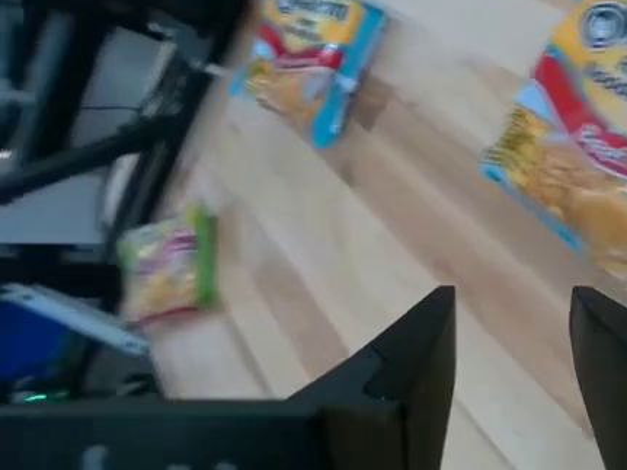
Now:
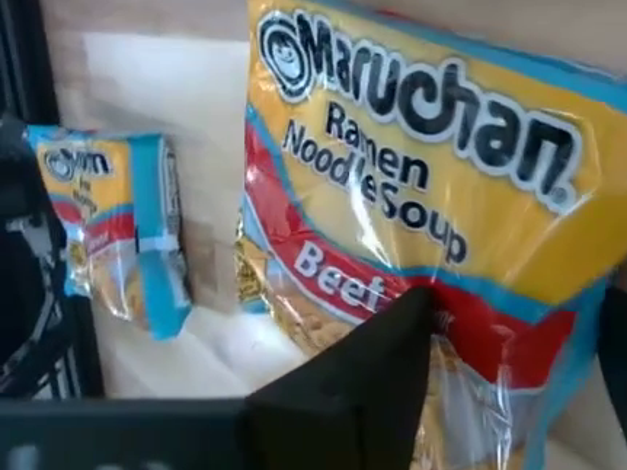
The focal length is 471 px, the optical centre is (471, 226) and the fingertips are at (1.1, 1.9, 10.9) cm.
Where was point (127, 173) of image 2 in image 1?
[354, 26]
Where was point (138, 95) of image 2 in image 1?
out of view
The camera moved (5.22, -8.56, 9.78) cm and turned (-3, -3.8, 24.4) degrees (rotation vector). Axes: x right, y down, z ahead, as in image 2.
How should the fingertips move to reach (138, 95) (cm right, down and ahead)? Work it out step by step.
In image 1: out of view, so can't triangulate
Depth by eye ≈ 24.4 cm
Right of the camera ≈ -17.5 cm
Down from the camera ≈ -6.9 cm
Offset = (right, down, depth) - fingertips = (-17.5, -6.9, 24.4) - (1.1, 1.9, 10.9) = (-18.6, -8.8, 13.5) cm
Would the fingertips close on that exact spot? no
